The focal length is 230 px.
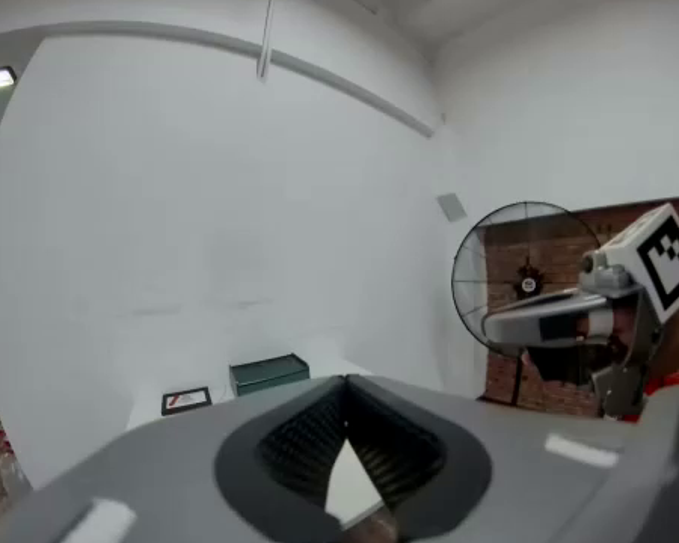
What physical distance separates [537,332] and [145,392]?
3.008 feet

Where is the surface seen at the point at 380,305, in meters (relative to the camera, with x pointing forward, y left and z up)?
(1.091, -0.202, -0.166)

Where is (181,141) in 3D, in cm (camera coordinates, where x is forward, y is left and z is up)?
(62.2, 54.0, 44.8)

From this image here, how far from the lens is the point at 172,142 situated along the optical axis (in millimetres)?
604

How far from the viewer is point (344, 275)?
980 mm

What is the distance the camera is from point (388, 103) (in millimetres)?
1140

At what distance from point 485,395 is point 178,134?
7.691 feet

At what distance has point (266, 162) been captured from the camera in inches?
31.38

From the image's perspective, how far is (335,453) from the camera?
95mm

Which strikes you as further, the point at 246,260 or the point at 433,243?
the point at 433,243

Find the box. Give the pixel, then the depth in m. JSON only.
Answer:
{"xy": [267, 373], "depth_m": 0.672}

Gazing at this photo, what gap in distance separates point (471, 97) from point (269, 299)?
1.915 m

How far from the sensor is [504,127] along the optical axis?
1.152 metres

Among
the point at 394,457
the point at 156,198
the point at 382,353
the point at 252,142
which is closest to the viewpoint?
the point at 394,457

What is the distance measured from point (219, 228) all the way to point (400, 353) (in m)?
1.040

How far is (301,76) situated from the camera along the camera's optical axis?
88.8 centimetres

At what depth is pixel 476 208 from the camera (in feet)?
4.482

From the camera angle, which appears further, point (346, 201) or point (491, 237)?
point (491, 237)
